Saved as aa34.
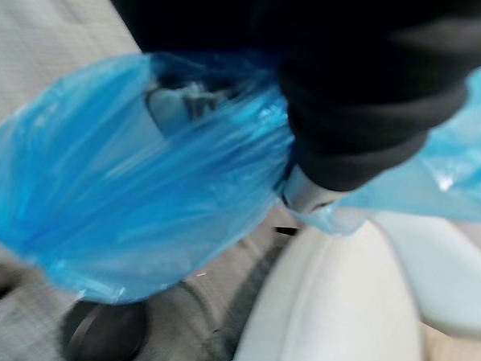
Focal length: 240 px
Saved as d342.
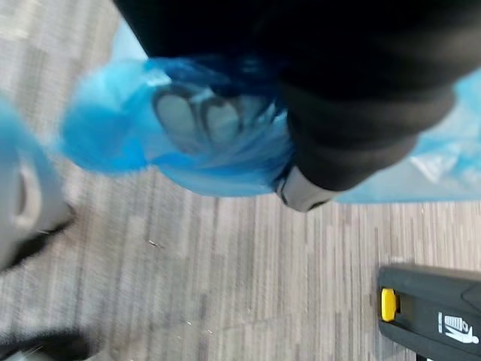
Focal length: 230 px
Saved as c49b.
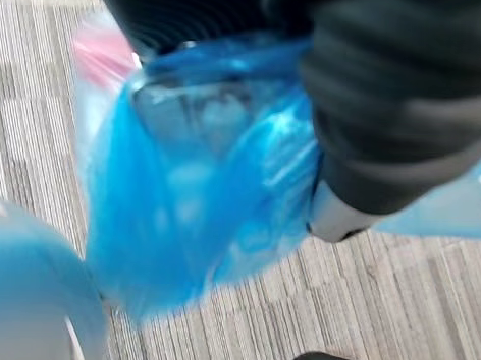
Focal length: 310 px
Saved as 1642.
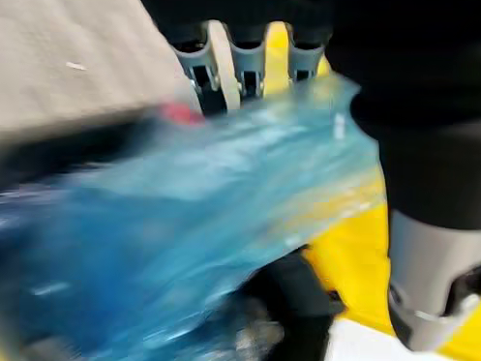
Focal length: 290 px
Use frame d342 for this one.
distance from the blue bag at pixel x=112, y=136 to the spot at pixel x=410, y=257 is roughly 157 cm
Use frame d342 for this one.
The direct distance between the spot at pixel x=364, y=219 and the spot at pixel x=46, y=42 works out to 122 cm.
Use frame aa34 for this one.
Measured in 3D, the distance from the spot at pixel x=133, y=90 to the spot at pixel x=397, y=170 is 13 cm.
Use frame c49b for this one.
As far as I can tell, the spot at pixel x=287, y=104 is 8 cm from the camera.
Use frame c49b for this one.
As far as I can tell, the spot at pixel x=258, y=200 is 10 cm from the camera.
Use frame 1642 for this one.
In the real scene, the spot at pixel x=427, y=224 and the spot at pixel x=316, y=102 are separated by 5 cm, point to point.
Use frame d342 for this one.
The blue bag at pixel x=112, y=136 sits 9 cm from the camera.
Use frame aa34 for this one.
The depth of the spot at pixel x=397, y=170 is 12 cm.
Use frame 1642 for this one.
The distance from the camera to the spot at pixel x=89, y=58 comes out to 74 cm.
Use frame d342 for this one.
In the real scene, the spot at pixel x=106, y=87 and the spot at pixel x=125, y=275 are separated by 55 cm, point to point.
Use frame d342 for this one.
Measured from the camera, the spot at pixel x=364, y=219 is 107 cm away.
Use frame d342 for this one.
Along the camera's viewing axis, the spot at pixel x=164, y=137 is 9 cm out.
